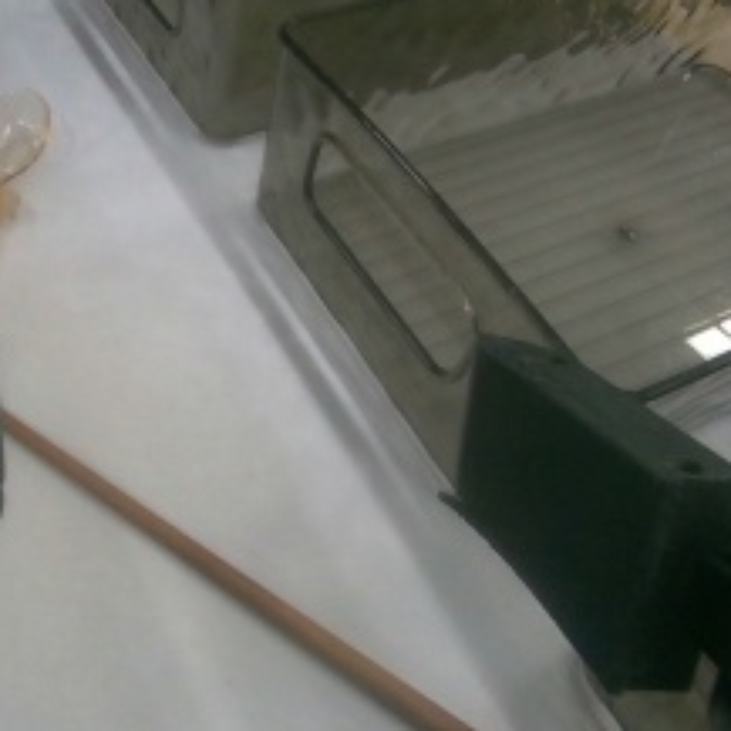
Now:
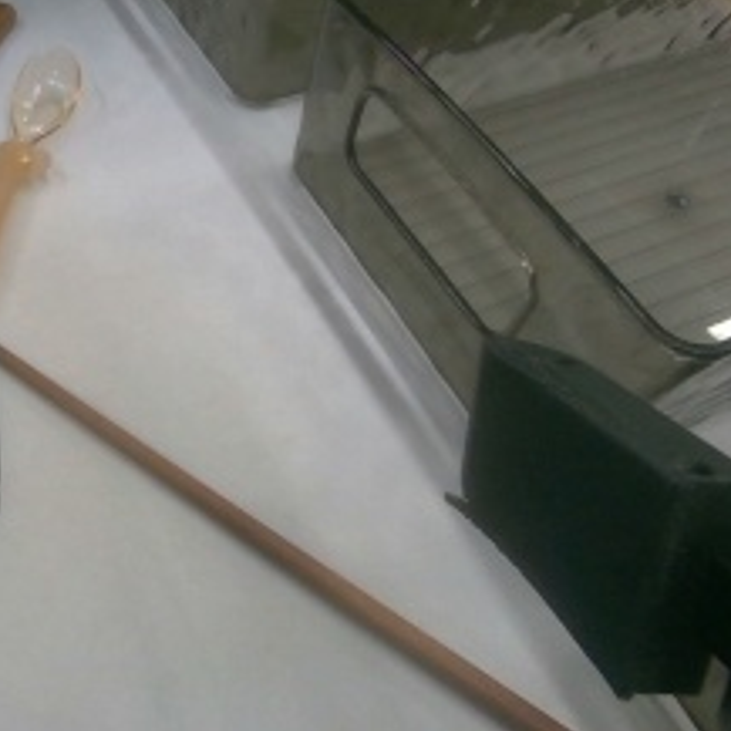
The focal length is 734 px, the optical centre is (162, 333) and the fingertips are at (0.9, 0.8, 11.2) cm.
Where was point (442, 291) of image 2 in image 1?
[396, 329]
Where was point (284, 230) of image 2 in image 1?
[248, 267]
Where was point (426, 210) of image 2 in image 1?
[383, 246]
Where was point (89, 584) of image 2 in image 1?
[54, 622]
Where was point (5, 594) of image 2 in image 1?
out of view
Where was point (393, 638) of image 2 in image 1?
[349, 670]
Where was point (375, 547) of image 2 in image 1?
[335, 579]
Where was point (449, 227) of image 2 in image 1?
[407, 263]
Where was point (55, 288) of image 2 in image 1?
[24, 327]
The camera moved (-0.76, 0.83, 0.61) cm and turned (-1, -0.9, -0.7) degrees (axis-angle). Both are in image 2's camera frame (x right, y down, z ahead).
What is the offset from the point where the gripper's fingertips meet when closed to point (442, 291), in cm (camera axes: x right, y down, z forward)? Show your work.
Same point in image 1: (396, 329)
Lens distortion: small
Without the rotation = (396, 329) rotated by (1, 0.9, 0.7) degrees = (409, 319)
Disparity in x = 409 - 442 = -33 px
Pixels from centre = 409 - 162 = 247 px
Depth = (focal length * move right - pixels from centre * move ahead) / disparity = (734 * (-0.76) - 247 * 0.61) / (-33) = (-557.84 - 150.67) / (-33) = -708.51 / (-33) = 21.5 cm
Right of the camera = (x - centre x) * depth / focal length = (442 - 162) * 21.5 / 734 = 8.2 cm
Down from the camera = (y - centre y) * depth / focal length = (291 - 333) * 21.5 / 734 = -1.2 cm
Offset = (right, down, depth) - fingertips = (8.2, -1.2, 21.5) - (0.9, 0.8, 11.2) = (7.3, -2.0, 10.3) cm
Between the fingers? no
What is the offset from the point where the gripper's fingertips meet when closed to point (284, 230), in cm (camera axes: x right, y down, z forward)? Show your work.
Same point in image 1: (248, 267)
Lens distortion: small
Without the rotation = (248, 267) rotated by (1, 0.9, 0.7) degrees = (261, 255)
Disparity in y = 255 - 230 = 25 px
Pixels from centre = 255 - 333 = -78 px
Depth = (focal length * move down - pixels from centre * move ahead) / disparity = (734 * 0.83 - (-78) * 0.61) / 25 = (609.22 - (-47.58)) / 25 = 656.8 / 25 = 26.3 cm
Right of the camera = (x - centre x) * depth / focal length = (284 - 162) * 26.3 / 734 = 4.4 cm
Down from the camera = (y - centre y) * depth / focal length = (230 - 333) * 26.3 / 734 = -3.7 cm
Offset = (right, down, depth) - fingertips = (4.4, -3.7, 26.3) - (0.9, 0.8, 11.2) = (3.5, -4.5, 15.1) cm
Between the fingers? no
